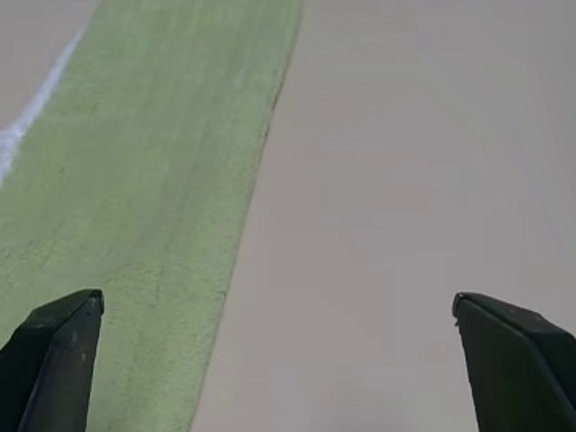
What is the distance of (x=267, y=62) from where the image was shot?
336 mm

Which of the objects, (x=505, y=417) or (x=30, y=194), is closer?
(x=505, y=417)

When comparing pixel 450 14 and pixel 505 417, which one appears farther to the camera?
pixel 450 14

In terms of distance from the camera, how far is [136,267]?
0.784 feet

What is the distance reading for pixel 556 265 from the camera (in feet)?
0.82

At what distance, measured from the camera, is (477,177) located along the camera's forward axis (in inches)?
11.19

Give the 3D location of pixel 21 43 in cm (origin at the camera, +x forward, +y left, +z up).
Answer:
(37.9, 16.6, 10.8)

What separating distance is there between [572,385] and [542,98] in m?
0.26

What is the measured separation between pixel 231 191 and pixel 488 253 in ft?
0.35

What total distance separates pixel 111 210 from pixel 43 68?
147 millimetres

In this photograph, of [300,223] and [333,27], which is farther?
[333,27]

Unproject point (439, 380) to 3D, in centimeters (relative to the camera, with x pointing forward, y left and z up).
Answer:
(21.8, -5.1, -5.7)

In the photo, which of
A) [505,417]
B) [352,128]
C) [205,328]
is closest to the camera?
[505,417]

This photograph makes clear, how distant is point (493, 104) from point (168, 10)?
0.20m

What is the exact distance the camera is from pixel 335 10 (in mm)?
384

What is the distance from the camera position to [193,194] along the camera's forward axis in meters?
0.26

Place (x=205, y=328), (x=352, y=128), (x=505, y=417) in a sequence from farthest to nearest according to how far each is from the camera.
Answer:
1. (x=352, y=128)
2. (x=205, y=328)
3. (x=505, y=417)

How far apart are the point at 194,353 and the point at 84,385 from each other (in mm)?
112

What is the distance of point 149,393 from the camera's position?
0.680 ft

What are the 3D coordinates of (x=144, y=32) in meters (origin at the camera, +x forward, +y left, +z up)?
(0.377, 0.087, 0.111)

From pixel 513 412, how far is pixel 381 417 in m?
0.11

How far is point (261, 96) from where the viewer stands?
0.31m

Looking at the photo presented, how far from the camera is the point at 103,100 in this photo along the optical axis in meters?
0.33
